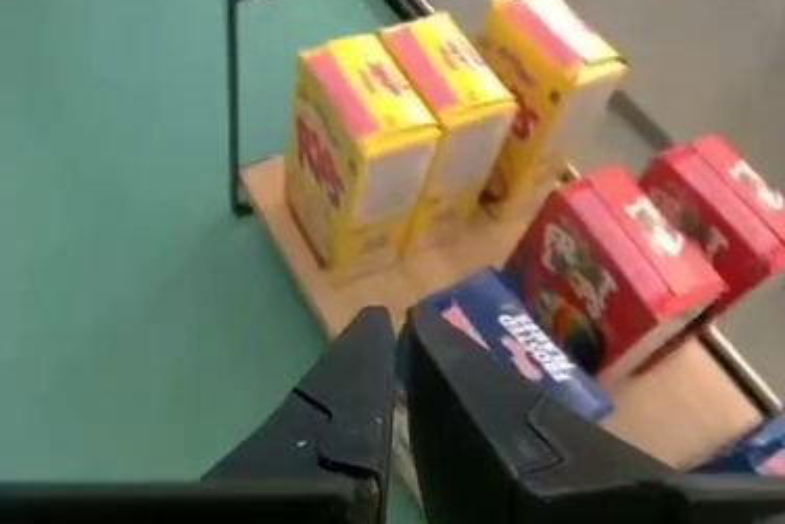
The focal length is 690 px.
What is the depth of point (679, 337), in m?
0.348
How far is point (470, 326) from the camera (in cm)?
24.9
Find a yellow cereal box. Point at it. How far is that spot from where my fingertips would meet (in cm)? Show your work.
Where the fingertips would meet: at (412, 346), depth ≈ 10.9 cm
Yellow cereal box: at (464, 94), depth ≈ 32.0 cm
Forward = object depth - fingertip depth = 32.0 - 10.9 = 21.1 cm
Right of the fingertips ≈ 4.5 cm
Down from the fingertips ≈ -8.1 cm
Total distance = √(forward² + right² + down²) = √(21.1² + 4.5² + (-8.1)²) = 23.0 cm
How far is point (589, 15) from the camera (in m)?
2.063
